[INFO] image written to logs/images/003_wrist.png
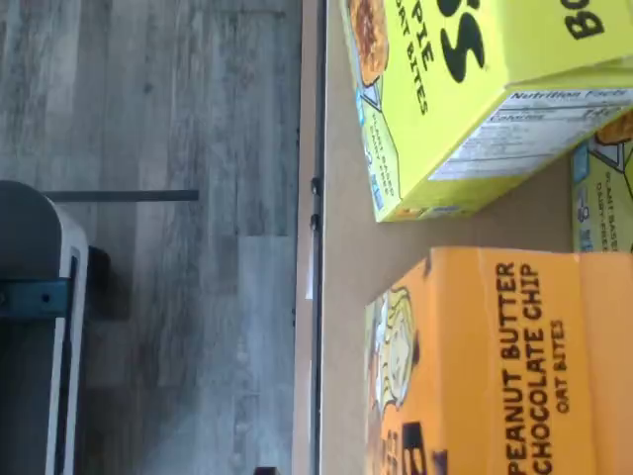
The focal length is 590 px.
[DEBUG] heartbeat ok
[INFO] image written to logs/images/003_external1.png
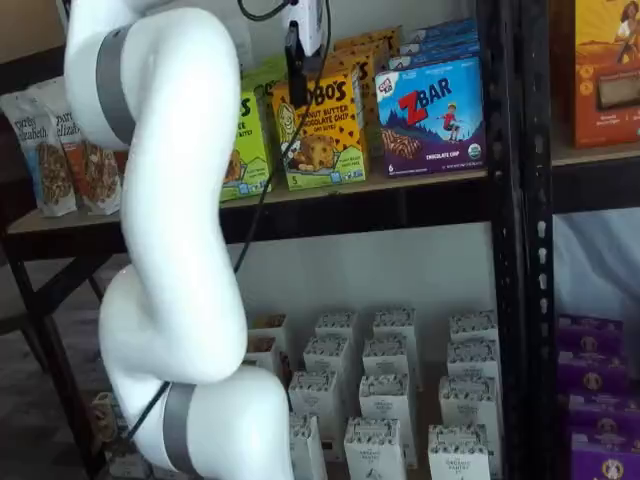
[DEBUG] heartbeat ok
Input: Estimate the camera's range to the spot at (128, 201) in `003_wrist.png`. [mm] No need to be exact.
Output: 1024
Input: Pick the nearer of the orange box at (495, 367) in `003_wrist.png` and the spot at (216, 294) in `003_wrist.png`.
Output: orange box at (495, 367) in `003_wrist.png`
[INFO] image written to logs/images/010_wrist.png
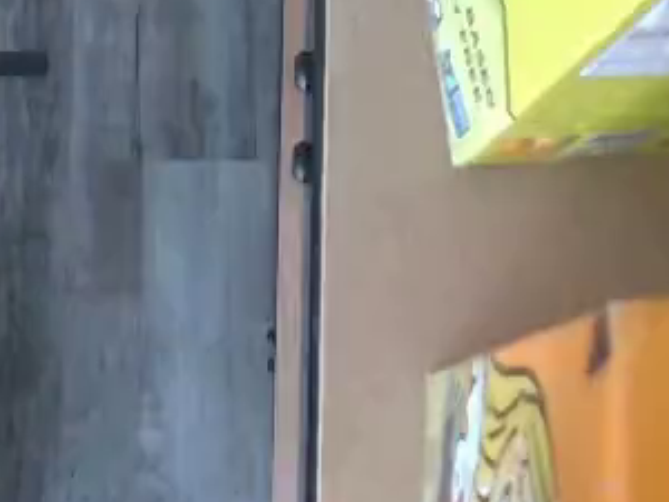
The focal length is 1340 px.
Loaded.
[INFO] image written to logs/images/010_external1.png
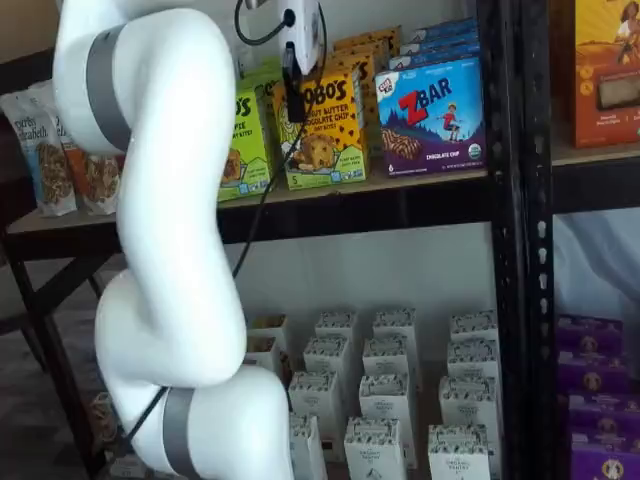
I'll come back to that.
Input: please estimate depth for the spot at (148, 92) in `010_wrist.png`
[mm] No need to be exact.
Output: 1007
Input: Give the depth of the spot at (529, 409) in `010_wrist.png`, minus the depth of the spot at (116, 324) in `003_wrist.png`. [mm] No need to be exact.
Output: -828
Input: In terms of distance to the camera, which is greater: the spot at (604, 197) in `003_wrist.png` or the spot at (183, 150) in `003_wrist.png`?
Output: spot at (183, 150) in `003_wrist.png`
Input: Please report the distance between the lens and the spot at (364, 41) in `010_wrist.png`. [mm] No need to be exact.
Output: 274
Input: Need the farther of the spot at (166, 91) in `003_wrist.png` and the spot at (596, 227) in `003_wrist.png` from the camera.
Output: spot at (166, 91) in `003_wrist.png`
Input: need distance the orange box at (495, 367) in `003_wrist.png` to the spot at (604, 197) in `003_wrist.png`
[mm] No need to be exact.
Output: 173
